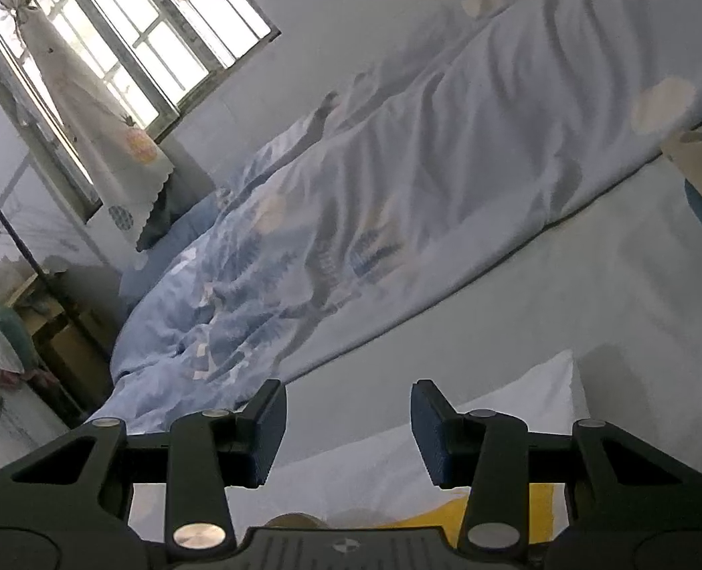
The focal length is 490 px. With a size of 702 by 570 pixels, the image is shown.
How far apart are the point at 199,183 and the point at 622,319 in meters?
1.33

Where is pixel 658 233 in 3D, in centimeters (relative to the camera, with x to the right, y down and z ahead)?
(26.0, -4.2, 36.5)

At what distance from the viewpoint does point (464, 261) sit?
57.2 cm

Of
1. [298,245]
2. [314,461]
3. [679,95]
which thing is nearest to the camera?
[314,461]

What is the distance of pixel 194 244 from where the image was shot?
1225 millimetres

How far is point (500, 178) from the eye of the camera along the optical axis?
2.170 ft

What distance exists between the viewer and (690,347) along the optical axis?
253 millimetres

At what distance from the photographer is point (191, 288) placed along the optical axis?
1.09 metres

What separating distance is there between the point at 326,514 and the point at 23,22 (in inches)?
67.03

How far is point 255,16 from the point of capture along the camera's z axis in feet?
4.23

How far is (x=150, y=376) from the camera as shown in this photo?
3.273ft

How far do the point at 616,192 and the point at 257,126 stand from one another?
107.1cm

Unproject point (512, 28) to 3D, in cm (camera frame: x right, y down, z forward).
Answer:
(26.5, -41.5, 70.9)

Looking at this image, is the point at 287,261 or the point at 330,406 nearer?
the point at 330,406

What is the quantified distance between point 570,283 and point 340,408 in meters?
0.25

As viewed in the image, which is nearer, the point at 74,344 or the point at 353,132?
the point at 353,132

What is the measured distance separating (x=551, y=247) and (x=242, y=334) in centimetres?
54.3

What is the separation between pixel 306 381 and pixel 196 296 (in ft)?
1.81

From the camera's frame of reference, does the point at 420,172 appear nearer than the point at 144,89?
Yes

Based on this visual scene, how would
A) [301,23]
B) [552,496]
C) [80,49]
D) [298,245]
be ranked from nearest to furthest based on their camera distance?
[552,496]
[298,245]
[301,23]
[80,49]

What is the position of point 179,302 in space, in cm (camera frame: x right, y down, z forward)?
(-39.7, 4.1, 111.4)

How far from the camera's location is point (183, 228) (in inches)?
55.04

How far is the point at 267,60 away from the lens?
1252 millimetres
